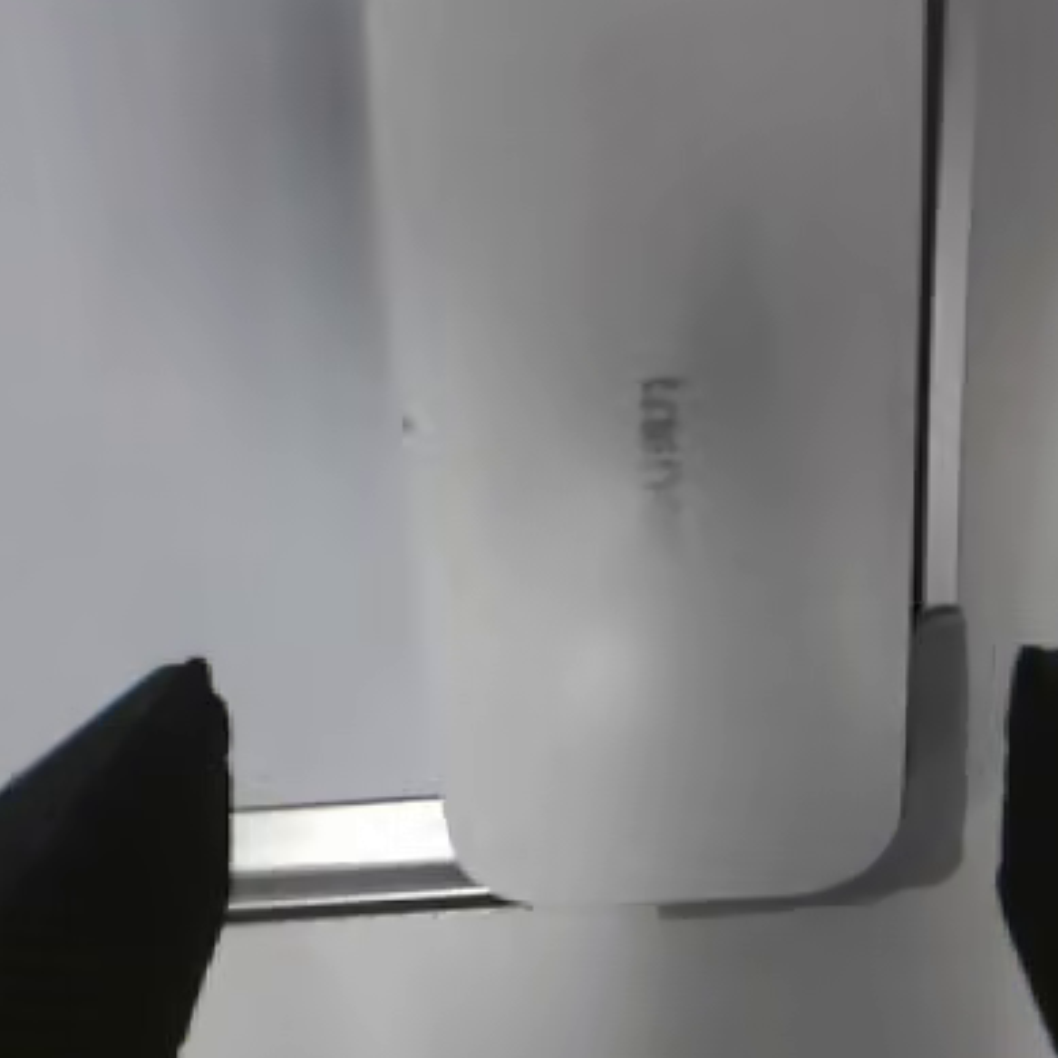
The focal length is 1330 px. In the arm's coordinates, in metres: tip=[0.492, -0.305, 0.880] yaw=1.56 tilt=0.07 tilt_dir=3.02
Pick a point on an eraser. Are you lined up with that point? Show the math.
Eraser: at (648, 382)
Going straight down, the gripper lands at: (603, 533)
Offset right in the image ≈ 0.006 m
Offset up in the image ≈ 0.019 m
Image right, in the arm's axes = (cos(yaw), sin(yaw)) = (cos(1.56), sin(1.56)) = (0.011, 1.000)
Image up, in the arm's axes = (-sin(yaw), cos(yaw)) = (-1.000, 0.011)
Move = offset right * image right + offset up * image up = 0.006 * (0.011, 1.000) + 0.019 * (-1.000, 0.011) = (-0.019, 0.006) m
New position = tip + move = (0.492, -0.305) + (-0.019, 0.006) = (0.473, -0.299) m
Distance to move = sqrt((-0.019)^2 + 0.006^2) = 0.01992 m
Lined up (within 0.02 m)? 0.01992 < 0.02, so yes
